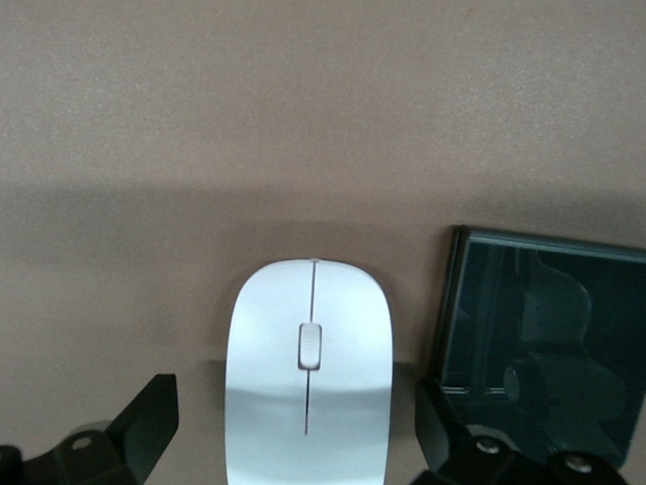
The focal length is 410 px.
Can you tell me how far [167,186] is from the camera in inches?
5.72

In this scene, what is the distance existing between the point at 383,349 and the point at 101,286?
0.107 m

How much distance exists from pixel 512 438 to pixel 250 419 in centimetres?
9.1

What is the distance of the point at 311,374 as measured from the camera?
0.131 m

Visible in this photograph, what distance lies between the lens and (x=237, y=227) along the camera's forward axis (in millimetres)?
147

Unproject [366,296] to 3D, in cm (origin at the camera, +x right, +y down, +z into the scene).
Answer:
(1.4, 1.8, 13.2)

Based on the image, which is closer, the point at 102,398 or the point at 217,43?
the point at 217,43

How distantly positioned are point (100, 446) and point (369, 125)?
0.124 m

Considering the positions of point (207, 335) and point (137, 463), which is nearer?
point (137, 463)

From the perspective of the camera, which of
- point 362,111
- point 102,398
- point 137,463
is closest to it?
point 137,463

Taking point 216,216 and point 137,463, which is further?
point 216,216

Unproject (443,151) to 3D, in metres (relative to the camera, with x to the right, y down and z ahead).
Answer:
(0.041, -0.031, 0.140)

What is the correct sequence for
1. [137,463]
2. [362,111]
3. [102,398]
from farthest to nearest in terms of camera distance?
[102,398] > [362,111] > [137,463]

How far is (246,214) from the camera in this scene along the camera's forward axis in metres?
0.146

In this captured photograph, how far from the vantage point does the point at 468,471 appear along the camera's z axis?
3.70 inches

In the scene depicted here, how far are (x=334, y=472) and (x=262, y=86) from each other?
133 mm

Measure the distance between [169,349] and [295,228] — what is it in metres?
0.068

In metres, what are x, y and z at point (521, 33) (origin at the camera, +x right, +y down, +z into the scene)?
(0.065, -0.069, 0.133)

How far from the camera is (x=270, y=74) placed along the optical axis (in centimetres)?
13.8

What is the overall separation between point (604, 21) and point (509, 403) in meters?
0.130

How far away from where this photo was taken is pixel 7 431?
0.538ft

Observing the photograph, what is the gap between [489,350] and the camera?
13.4cm

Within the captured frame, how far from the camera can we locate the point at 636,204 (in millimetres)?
141
